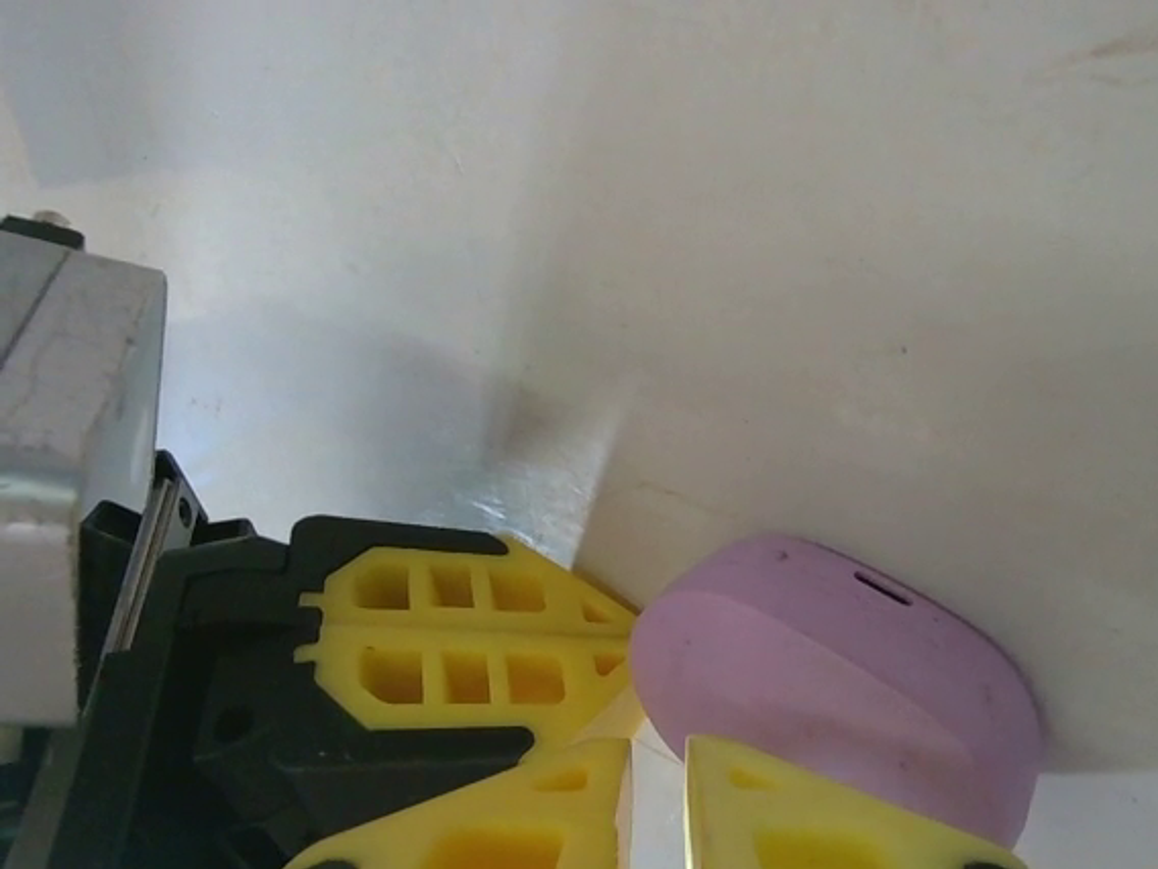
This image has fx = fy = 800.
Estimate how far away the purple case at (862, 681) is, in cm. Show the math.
Real size ≈ 5.9 cm
Edges: (639, 619), (1045, 732)
Size in pixels = √((1045 - 639)² + (732 - 619)²) = 421 px
Distance from the camera = focal length × real size / size in pixels = 800 × 5.9 / 421 = 11.2 cm
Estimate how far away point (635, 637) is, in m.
0.125
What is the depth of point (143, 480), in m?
0.139
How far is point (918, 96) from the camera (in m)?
0.090
